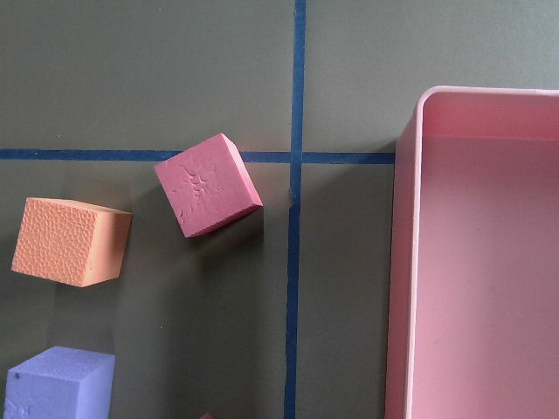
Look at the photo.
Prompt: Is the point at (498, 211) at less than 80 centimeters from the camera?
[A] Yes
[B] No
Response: A

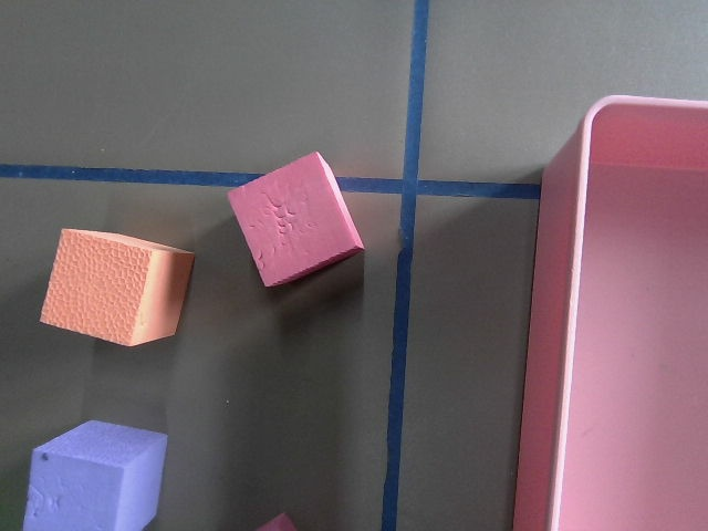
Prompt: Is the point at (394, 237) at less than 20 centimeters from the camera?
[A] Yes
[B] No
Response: B

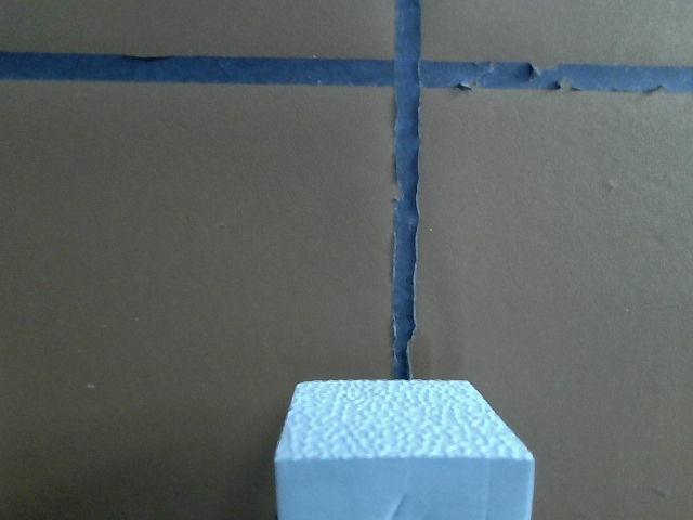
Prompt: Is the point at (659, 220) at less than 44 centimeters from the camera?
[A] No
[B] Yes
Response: B

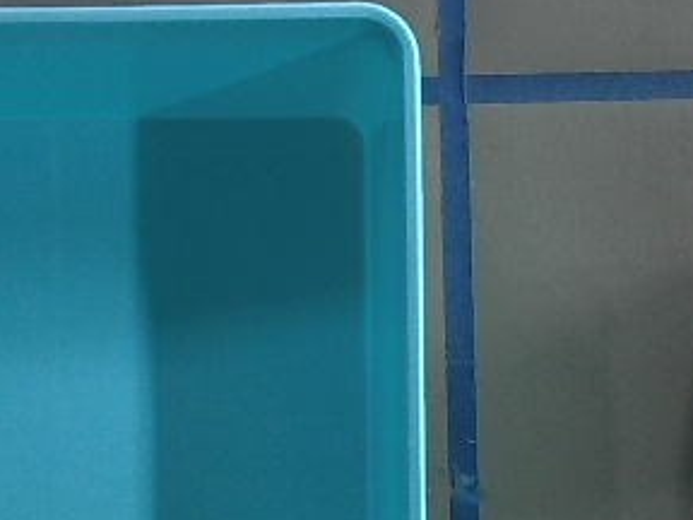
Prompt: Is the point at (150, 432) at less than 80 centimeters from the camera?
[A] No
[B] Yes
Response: B

